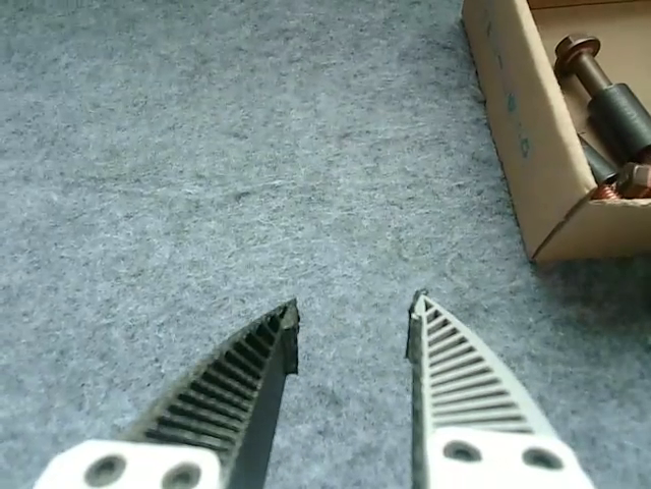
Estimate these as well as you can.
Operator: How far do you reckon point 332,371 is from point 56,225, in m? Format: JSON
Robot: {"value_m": 0.142}
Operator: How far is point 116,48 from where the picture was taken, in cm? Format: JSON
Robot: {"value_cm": 26.3}
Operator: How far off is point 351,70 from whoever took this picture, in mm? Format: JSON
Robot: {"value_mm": 241}
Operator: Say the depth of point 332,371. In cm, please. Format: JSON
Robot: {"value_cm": 17.1}
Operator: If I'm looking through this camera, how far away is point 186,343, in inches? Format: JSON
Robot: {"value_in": 7.1}
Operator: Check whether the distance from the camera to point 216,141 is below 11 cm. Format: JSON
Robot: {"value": false}
